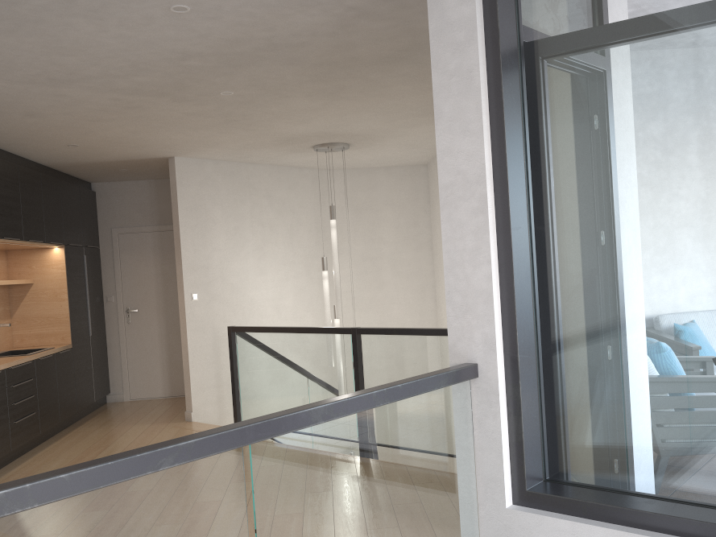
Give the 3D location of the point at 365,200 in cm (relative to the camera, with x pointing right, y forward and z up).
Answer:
(9, 898, 86)

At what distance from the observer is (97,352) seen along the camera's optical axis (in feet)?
27.7

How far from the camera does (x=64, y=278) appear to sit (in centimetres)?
758

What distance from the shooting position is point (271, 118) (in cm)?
578

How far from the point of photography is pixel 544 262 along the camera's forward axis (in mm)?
2491

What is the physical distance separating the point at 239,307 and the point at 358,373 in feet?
8.85

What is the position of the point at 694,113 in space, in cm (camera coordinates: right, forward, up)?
(101, 214, 47)

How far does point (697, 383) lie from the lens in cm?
217

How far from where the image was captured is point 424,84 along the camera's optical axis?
496cm

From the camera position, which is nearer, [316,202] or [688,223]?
[688,223]

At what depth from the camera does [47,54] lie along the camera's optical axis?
3855 mm

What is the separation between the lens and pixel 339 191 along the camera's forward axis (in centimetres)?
896

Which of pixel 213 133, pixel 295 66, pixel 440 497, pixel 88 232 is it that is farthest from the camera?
pixel 88 232

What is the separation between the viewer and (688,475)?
7.20ft

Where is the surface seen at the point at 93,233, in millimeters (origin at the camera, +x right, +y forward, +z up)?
(-3156, 8610, 422)

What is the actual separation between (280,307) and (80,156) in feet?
8.77

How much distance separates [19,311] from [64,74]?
411 cm

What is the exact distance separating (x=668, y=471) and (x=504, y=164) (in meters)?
1.13

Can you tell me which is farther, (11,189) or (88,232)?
(88,232)

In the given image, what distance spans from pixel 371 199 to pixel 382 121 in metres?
2.87

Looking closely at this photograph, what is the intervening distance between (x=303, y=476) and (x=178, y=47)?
2749 millimetres

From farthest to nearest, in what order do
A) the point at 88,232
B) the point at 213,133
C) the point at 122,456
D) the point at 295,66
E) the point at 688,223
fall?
the point at 88,232, the point at 213,133, the point at 295,66, the point at 688,223, the point at 122,456
